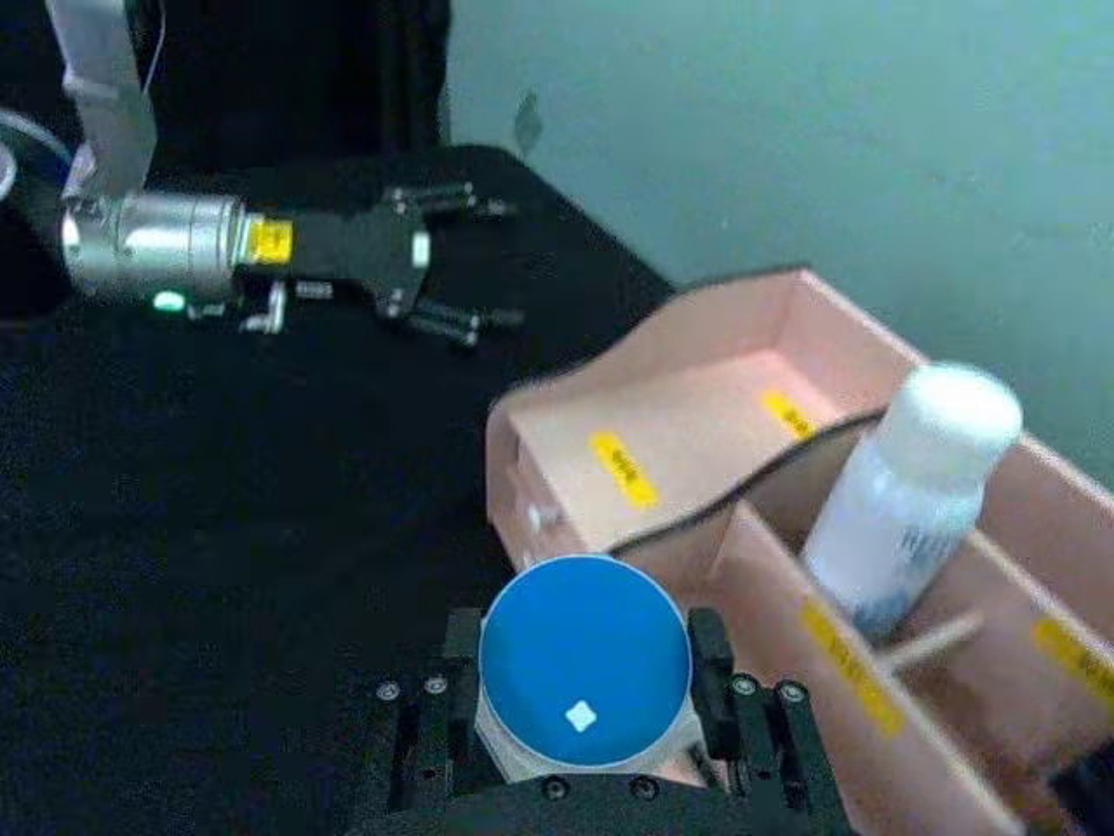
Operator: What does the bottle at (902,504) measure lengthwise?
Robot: 3.7 inches
